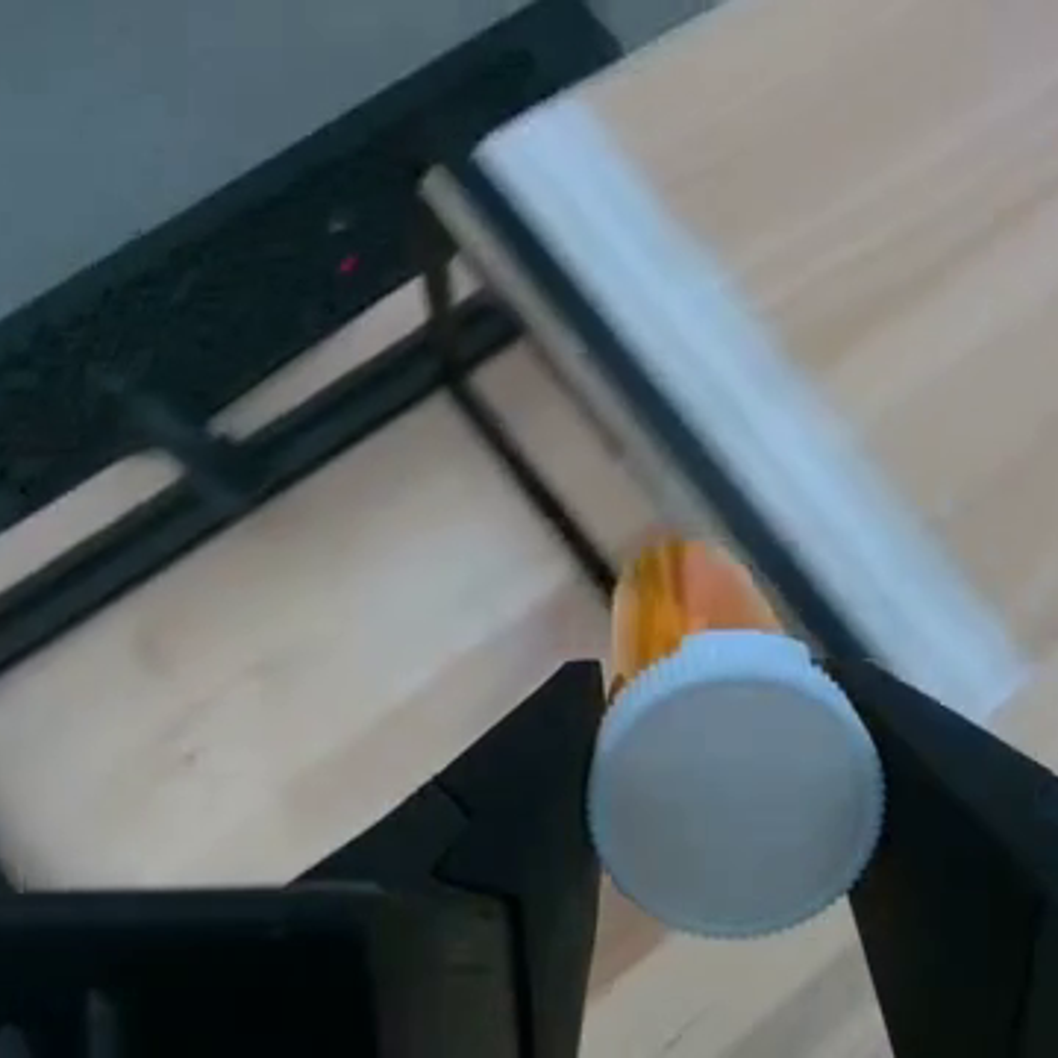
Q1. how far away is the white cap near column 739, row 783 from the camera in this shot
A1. approx. 8.3 cm

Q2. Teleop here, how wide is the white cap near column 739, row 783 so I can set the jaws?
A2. approx. 2.6 cm

